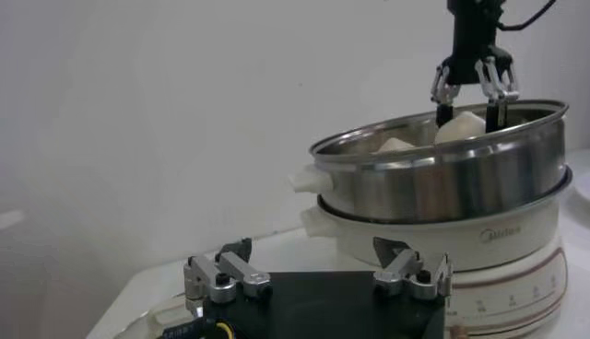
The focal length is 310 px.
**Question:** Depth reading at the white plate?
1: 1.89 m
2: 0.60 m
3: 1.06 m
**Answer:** 2

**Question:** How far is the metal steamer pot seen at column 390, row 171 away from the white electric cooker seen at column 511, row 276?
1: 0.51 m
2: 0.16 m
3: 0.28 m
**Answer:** 2

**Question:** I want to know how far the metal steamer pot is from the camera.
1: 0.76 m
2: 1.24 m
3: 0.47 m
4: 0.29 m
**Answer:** 4

